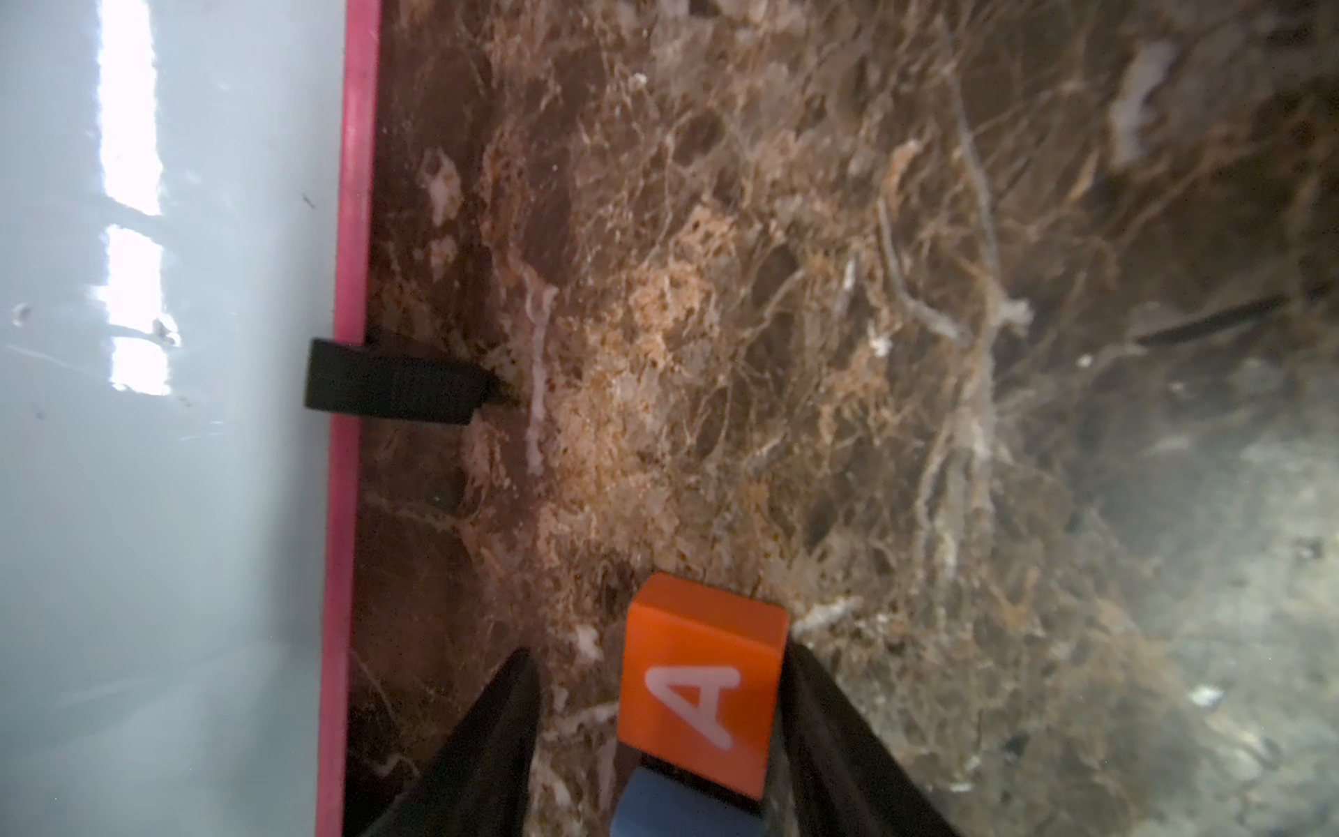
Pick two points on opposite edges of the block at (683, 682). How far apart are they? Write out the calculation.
Real size ≈ 3.0 cm
Edge pixels: (622, 673), (777, 697)
Size in the image = sqrt((777 - 622)^2 + (697 - 673)^2) = 157 px
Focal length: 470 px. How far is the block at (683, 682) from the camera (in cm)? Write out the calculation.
Distance = focal length * real size / size in the image = 470 * 3.0 / 157 = 9.0 cm
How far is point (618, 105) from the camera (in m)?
0.097
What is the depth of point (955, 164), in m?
0.078
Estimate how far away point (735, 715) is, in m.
0.087
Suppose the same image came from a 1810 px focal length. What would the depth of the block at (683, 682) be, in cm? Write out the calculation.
Distance = focal length * real size / size in the image = 1810 * 3.0 / 157 = 34.6 cm
